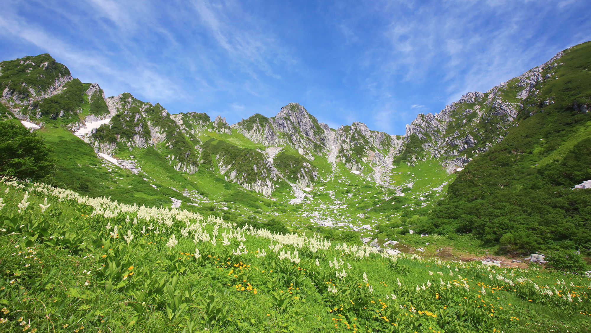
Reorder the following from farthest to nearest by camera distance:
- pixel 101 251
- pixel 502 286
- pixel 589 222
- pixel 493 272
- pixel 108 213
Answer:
pixel 589 222, pixel 493 272, pixel 502 286, pixel 108 213, pixel 101 251

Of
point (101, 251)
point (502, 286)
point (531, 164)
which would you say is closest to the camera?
point (101, 251)

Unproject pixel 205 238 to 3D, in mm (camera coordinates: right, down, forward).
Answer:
(-3378, 2716, 7723)

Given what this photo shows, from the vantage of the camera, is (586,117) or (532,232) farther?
(586,117)

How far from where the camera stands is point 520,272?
15836 mm

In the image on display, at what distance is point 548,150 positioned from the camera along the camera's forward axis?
151 ft

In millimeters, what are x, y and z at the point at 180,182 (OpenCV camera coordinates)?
(-37165, 5166, 66375)

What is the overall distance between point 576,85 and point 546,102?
734cm

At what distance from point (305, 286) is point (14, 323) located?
585 cm

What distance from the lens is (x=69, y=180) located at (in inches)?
1407

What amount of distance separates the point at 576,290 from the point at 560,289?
1820mm

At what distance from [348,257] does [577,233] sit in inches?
1132

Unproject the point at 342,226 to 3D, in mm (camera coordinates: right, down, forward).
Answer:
(11235, 14229, 48875)

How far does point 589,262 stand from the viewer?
57.2 ft

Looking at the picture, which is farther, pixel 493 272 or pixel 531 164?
pixel 531 164

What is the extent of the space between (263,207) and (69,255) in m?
62.4

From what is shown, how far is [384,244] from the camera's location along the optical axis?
1283 inches

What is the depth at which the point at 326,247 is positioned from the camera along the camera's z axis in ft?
35.2

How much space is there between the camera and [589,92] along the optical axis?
179 feet

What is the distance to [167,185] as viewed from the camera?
6031 cm

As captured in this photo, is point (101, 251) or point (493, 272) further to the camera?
point (493, 272)

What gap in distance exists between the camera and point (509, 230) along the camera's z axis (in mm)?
26297

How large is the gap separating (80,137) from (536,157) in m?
133
